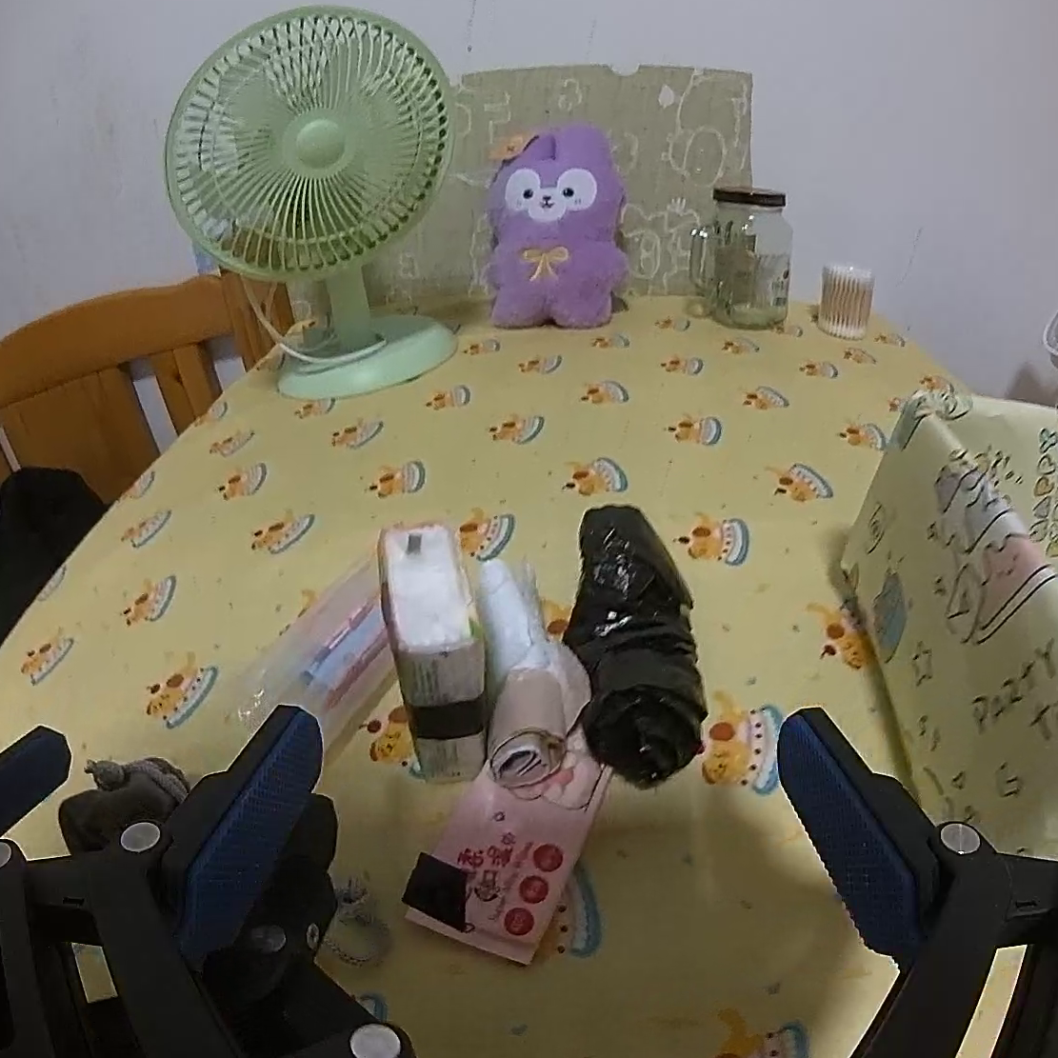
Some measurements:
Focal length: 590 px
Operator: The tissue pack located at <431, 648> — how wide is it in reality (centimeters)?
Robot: 2.3 cm
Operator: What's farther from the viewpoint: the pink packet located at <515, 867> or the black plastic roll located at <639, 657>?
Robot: the black plastic roll
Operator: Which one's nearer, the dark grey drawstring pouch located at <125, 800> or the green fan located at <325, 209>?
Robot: the dark grey drawstring pouch
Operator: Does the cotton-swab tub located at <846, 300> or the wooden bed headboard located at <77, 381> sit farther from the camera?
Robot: the wooden bed headboard
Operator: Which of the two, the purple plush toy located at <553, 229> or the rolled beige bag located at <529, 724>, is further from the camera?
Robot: the purple plush toy
